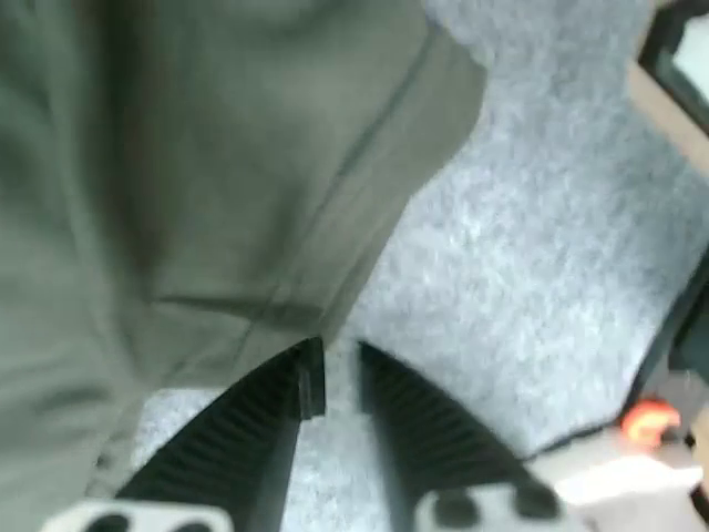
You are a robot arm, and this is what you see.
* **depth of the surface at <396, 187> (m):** 0.142
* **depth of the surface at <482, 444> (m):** 0.090
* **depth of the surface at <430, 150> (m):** 0.137
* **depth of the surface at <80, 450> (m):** 0.164
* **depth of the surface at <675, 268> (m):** 0.173
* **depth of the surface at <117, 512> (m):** 0.072
